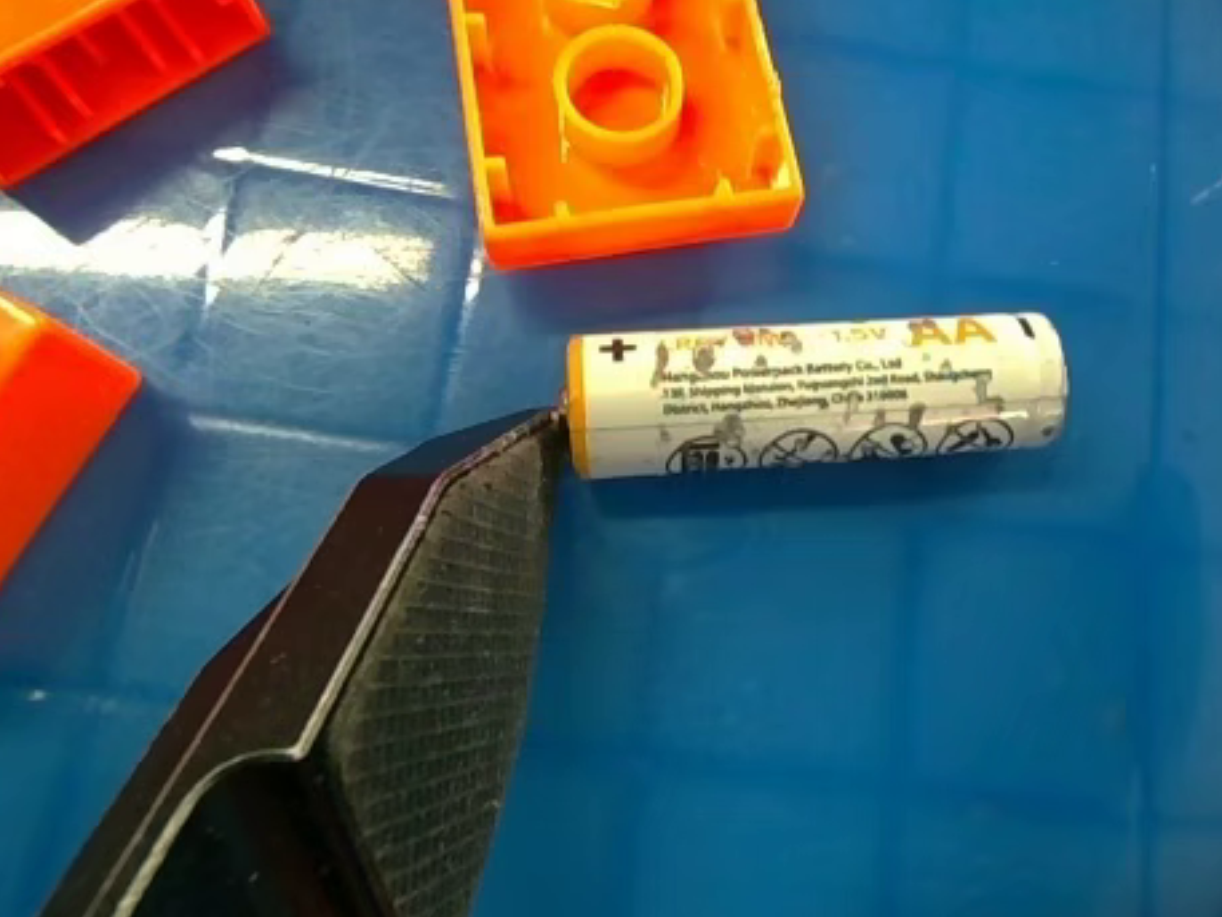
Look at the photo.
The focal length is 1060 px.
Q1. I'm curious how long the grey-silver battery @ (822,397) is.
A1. 4.8 centimetres

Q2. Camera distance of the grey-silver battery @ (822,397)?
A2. 9.9 centimetres

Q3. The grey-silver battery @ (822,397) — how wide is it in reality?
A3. 1.3 centimetres

